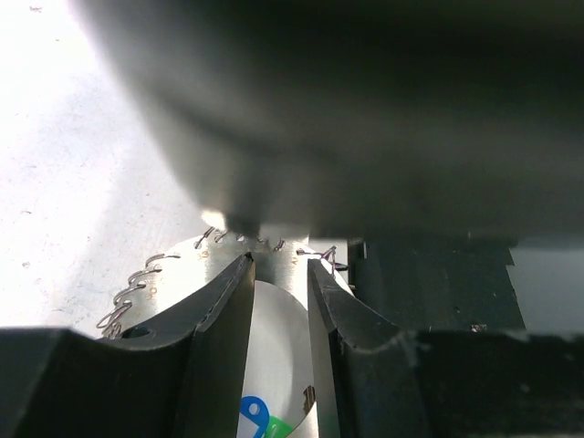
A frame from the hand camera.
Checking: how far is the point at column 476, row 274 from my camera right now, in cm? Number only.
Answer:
30.3
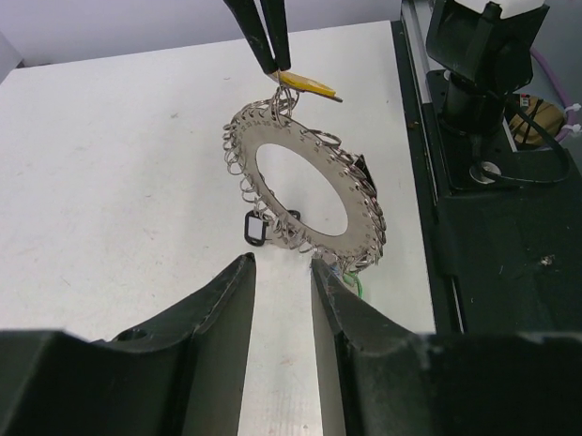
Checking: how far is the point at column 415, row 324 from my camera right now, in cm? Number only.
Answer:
31.3
